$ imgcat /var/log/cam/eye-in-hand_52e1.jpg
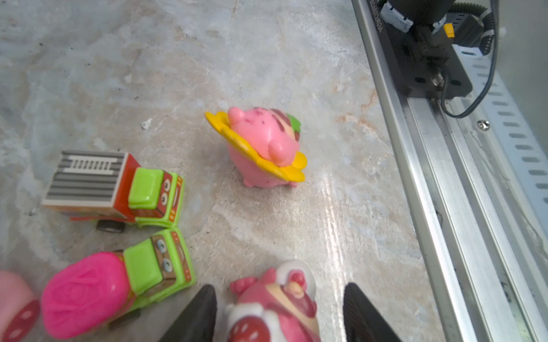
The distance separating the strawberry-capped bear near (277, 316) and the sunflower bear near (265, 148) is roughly 6.2 cm.
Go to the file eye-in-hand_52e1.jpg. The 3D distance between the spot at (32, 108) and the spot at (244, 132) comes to 15.8 cm.
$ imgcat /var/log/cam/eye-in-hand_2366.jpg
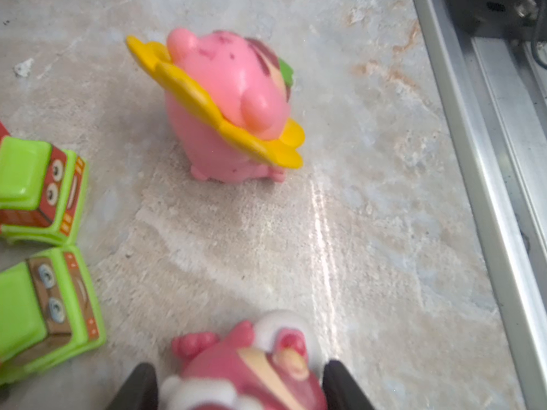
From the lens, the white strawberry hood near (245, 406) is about 6.6 cm away.
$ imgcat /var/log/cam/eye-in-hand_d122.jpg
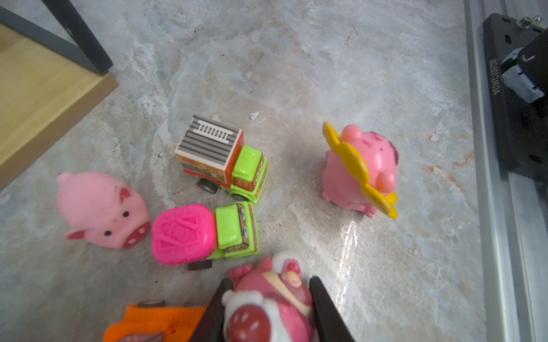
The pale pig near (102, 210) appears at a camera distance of 9.7 cm.
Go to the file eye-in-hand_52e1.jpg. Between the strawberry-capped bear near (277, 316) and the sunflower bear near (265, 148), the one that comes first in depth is the strawberry-capped bear.
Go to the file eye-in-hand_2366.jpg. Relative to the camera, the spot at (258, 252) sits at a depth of 13.3 cm.
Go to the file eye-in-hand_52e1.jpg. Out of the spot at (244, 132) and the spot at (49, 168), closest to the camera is the spot at (244, 132).
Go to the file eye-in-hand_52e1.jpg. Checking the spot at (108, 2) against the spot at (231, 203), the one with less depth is the spot at (231, 203).
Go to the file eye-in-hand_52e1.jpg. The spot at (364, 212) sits 15.5 cm from the camera.
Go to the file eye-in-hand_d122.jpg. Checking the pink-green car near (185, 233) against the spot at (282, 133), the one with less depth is the pink-green car near (185, 233).
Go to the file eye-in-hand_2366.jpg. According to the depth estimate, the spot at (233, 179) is 12.9 cm from the camera.
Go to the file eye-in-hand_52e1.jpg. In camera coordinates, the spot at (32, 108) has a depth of 15.7 cm.
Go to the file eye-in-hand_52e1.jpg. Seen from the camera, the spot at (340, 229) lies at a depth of 14.9 cm.
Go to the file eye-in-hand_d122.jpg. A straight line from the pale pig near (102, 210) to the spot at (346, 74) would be 21.0 cm long.
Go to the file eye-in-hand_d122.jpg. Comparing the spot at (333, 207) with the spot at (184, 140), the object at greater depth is the spot at (333, 207).
